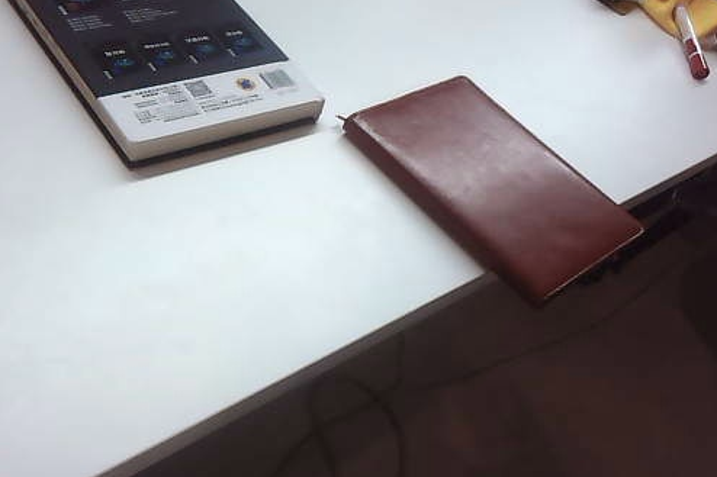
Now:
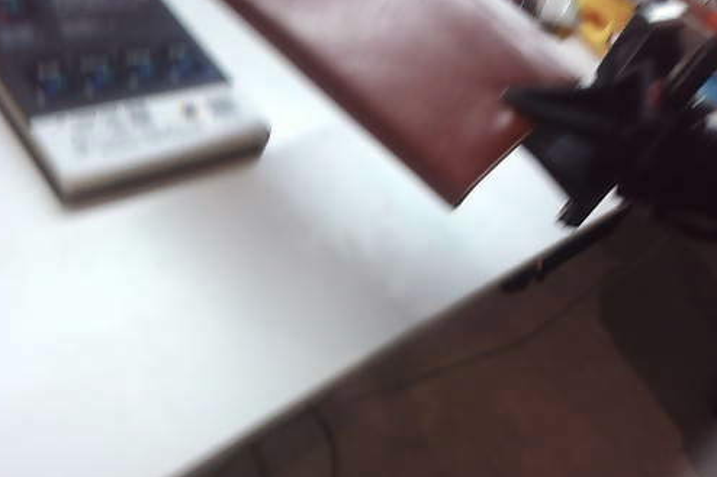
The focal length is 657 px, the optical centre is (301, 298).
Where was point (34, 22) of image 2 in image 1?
[102, 10]
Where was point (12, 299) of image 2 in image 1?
[85, 255]
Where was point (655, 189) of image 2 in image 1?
moved
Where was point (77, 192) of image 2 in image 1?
[140, 158]
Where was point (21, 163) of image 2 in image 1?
[92, 136]
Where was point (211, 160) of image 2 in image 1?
[267, 130]
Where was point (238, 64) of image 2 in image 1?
[293, 43]
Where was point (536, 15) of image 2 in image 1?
out of view
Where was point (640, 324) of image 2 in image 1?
out of view
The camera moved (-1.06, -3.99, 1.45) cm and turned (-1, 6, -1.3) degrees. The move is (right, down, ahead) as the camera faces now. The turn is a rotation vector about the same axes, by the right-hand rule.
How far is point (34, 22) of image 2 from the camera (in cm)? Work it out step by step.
In image 1: (102, 10)
Lens distortion: small
Without the rotation = (102, 10) rotated by (1, -6, 1.3) degrees = (29, -21)
Shift in y = -21 − 22 = -43 px
Pixels from centre = -21 − 298 = -319 px
Depth = (focal length × move down − pixels from centre × move ahead) / shift = (657 × (-3.99) − (-319) × 1.45) / (-43) = (-2621.43 − (-462.55)) / (-43) = -2158.88 / (-43) = 50.2 cm
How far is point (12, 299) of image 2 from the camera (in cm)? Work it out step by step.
In image 1: (85, 255)
Lens distortion: small
Without the rotation = (85, 255) rotated by (1, -6, 1.3) degrees = (7, 236)
Shift in y = 236 − 299 = -63 px
Pixels from centre = 236 − 298 = -62 px
Depth = (focal length × move down − pixels from centre × move ahead) / shift = (657 × (-3.99) − (-62) × 1.45) / (-63) = (-2621.43 − (-89.9)) / (-63) = -2531.53 / (-63) = 40.2 cm
